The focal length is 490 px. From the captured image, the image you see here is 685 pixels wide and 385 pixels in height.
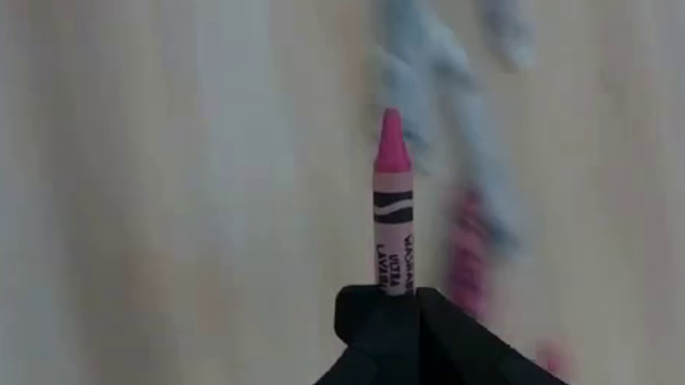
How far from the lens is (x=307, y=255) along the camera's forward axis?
0.175 meters

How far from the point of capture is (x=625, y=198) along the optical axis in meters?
0.181

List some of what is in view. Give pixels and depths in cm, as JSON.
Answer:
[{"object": "pink crayon", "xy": [391, 207], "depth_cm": 9.7}]

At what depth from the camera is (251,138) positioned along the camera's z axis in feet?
0.580

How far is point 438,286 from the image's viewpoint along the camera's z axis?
176mm

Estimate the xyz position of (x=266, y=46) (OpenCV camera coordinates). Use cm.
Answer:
(-2.6, -5.1, 17.9)

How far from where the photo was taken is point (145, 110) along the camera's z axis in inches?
6.92

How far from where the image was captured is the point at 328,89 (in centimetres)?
17.9

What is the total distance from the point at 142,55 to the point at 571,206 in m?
0.163

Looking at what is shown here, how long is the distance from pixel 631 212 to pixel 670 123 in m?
0.038

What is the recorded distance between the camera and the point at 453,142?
179 millimetres

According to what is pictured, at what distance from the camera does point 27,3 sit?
176 mm

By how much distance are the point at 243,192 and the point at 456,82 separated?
8.4 centimetres

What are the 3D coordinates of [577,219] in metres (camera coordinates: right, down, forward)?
(0.088, 0.010, 0.180)

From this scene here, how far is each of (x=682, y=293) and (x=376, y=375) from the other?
0.172 m
